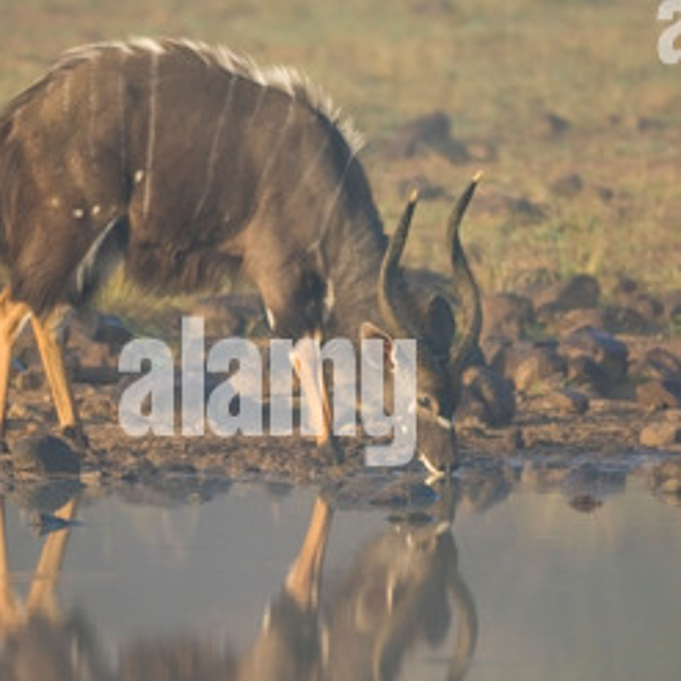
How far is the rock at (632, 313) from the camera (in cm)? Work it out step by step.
Endpoints: (604, 314), (661, 314)
True size ≈ 27.2 cm
Size in pixels = 661 - 604 = 57 px
Focal length ≈ 2490 px
Distance from the camera = focal length × true size / size in pixels = 2490 × 27.2 / 57 = 1188.2 cm
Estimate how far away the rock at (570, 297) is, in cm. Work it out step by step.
Endpoints: (532, 301), (600, 289)
True size ≈ 32.7 cm
Size in pixels = √((600 - 532)² + (301 - 289)²) = 69 px
Distance from the camera = focal length × true size / size in pixels = 2490 × 32.7 / 69 = 1180.0 cm
